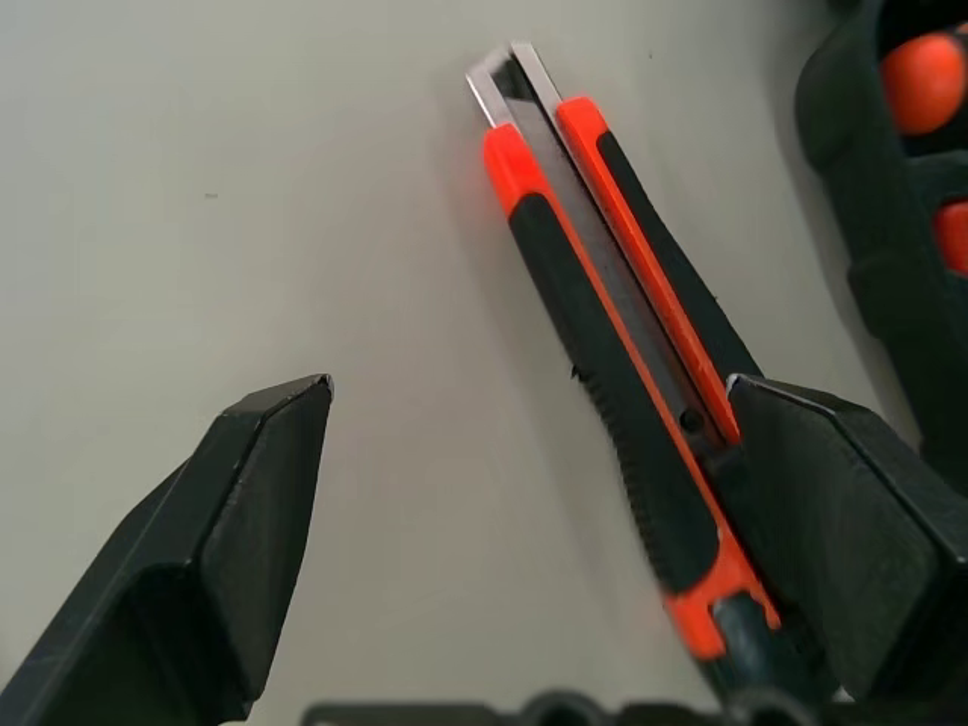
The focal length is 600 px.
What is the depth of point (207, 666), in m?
0.06
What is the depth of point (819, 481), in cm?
7.7
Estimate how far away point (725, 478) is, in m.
0.13
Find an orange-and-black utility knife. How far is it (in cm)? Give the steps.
Pixel: (651, 341)
Edge pixels: (594, 400), (739, 340)
Span in pixels = sqrt((739 - 594)^2 + (400 - 340)^2) = 157 px
True span: about 3.6 cm
Depth = focal length * true span / span in pixels = 600 * 3.6 / 157 = 13.8 cm
